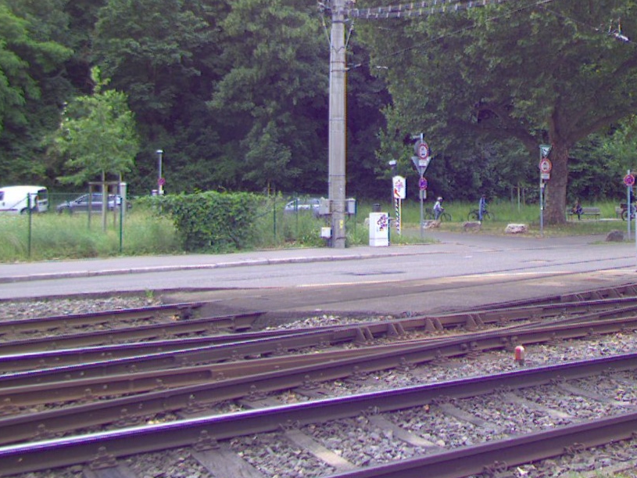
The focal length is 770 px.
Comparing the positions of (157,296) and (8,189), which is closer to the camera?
(157,296)

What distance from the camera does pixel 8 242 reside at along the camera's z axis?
21.6 m

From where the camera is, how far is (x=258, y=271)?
655 inches

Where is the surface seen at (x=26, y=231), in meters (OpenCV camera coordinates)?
(-7.99, -0.24, 22.23)

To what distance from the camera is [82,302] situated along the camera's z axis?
38.2ft

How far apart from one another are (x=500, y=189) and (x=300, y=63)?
18.9m

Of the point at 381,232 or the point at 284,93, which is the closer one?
the point at 381,232

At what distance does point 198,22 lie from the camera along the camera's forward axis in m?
51.7

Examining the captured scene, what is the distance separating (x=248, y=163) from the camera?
179 feet

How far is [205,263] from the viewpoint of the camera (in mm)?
19597

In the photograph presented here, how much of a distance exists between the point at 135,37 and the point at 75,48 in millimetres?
10085

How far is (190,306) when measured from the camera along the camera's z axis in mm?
11552

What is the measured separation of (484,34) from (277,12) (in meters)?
21.7

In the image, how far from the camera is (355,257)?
1997cm

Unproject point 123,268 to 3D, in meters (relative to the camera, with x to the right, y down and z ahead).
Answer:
(-4.56, 0.64, 18.85)

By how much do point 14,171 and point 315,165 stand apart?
19.9 meters

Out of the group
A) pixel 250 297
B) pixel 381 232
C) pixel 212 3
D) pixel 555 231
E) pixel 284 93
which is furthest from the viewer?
pixel 284 93

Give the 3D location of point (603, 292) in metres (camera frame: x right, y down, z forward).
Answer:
(4.44, 0.81, 11.70)

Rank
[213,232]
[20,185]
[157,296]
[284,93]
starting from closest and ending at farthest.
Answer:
[157,296] < [213,232] < [20,185] < [284,93]

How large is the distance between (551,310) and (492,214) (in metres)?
31.2

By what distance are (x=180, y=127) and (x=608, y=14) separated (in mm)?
34802

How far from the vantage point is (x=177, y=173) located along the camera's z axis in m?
54.0

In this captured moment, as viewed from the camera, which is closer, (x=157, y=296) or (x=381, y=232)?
(x=157, y=296)
